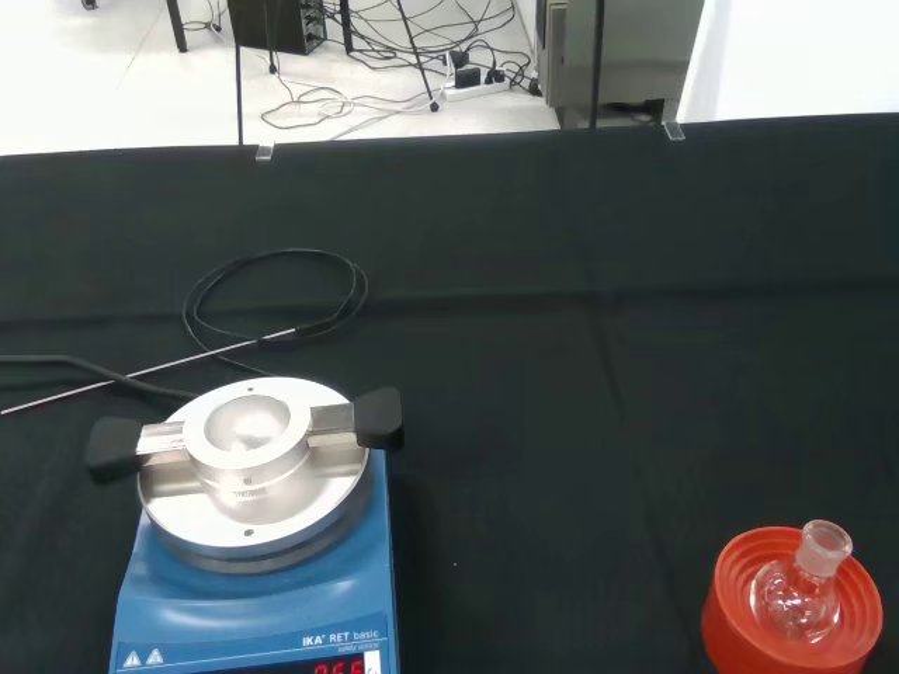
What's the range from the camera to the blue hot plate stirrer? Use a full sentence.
The distance from the camera to the blue hot plate stirrer is 496 millimetres.
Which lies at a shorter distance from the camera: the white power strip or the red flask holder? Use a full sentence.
Comparing the white power strip with the red flask holder, the nearer to the camera is the red flask holder.
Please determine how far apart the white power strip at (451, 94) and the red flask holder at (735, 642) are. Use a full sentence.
The straight-line distance between the white power strip at (451, 94) and the red flask holder at (735, 642) is 2612 millimetres.
